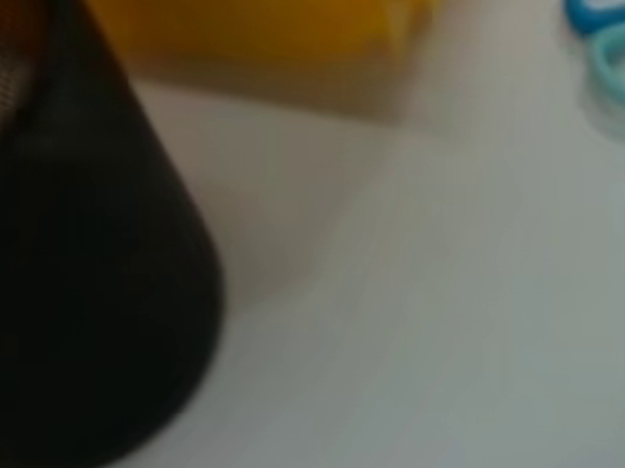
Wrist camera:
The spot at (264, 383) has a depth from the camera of 12.3 in.
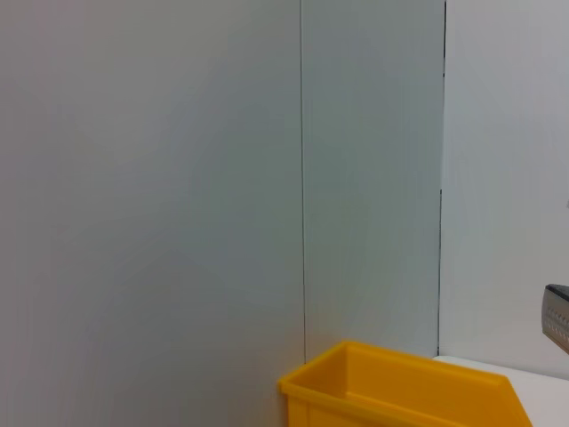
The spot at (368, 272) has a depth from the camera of 27.0 in.
